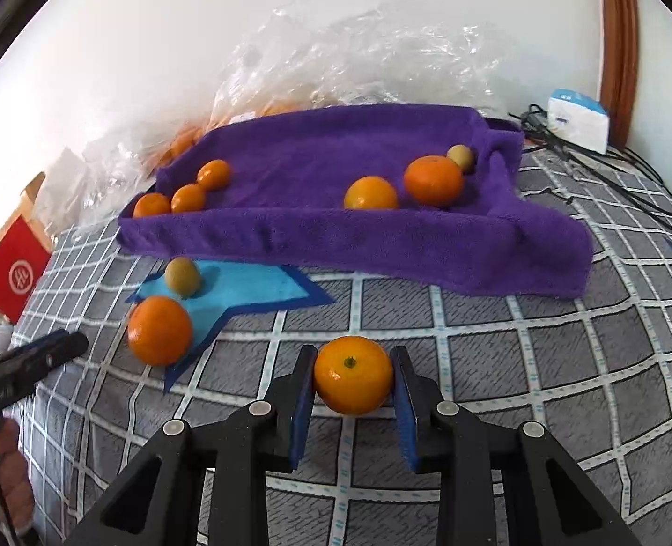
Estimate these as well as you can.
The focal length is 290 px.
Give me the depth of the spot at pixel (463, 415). Looks like 0.068 metres.
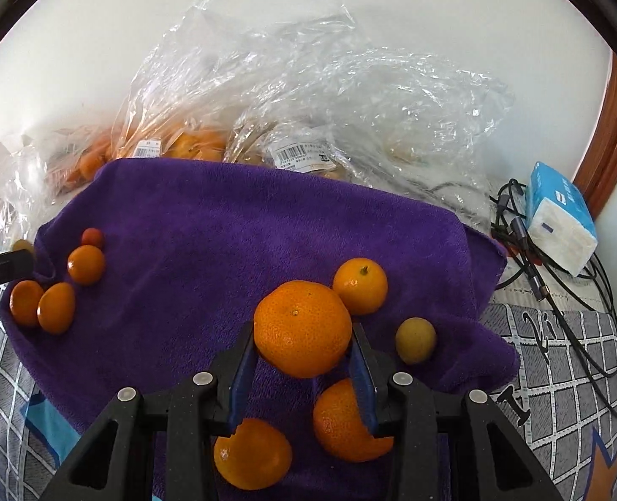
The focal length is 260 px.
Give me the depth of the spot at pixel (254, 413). Looks like 0.109 metres.
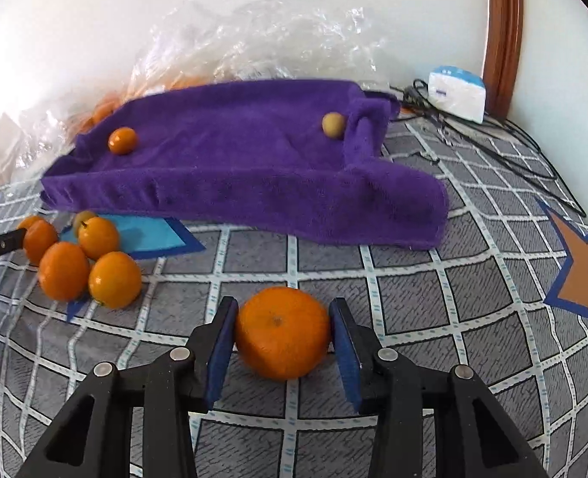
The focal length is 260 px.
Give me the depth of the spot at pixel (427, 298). Looks like 0.125 metres.
